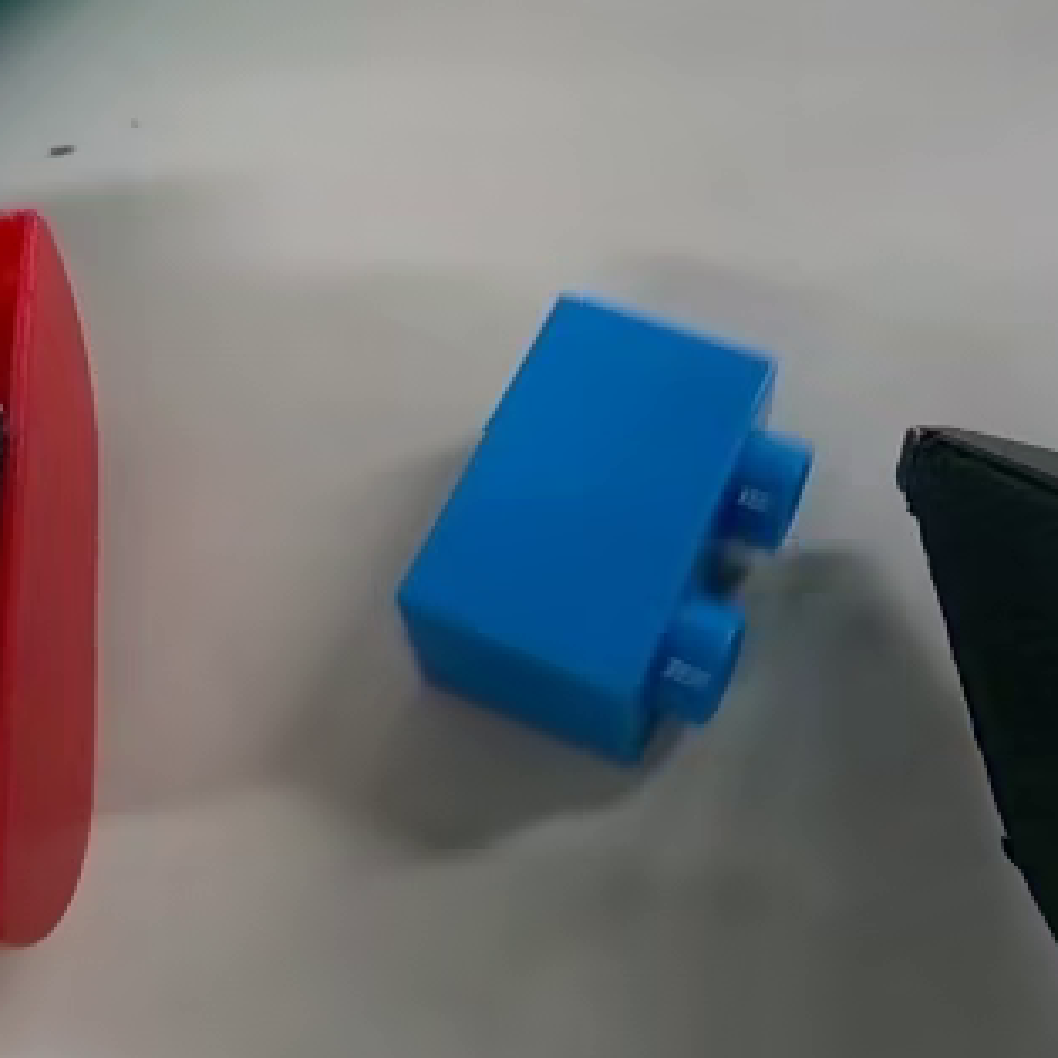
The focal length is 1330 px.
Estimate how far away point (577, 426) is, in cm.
11.0
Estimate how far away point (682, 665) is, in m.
0.102
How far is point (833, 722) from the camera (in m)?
0.105
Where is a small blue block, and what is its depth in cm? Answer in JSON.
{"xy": [594, 520], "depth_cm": 10.5}
